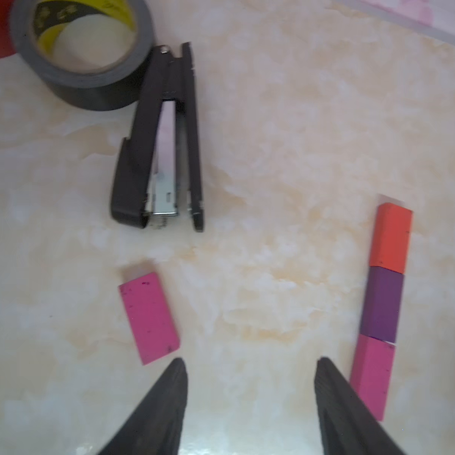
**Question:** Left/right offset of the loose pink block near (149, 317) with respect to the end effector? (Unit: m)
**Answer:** left 0.079 meters

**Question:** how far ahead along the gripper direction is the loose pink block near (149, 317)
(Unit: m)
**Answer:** approx. 0.084 meters

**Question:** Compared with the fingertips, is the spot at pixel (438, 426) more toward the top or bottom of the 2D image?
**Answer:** bottom

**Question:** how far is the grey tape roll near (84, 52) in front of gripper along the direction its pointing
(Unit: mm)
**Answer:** approx. 214 millimeters

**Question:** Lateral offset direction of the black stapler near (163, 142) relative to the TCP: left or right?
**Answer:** left

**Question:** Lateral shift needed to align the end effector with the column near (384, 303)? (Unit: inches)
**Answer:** right 4.8 inches

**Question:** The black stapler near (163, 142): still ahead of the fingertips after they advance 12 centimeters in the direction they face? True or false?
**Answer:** true

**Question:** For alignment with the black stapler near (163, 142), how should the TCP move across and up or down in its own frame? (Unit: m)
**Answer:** left 0.072 meters, up 0.050 meters

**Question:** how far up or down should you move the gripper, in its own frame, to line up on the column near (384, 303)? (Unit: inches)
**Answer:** down 3.1 inches

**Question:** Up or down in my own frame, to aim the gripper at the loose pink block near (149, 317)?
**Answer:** down

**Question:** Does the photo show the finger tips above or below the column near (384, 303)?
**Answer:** below

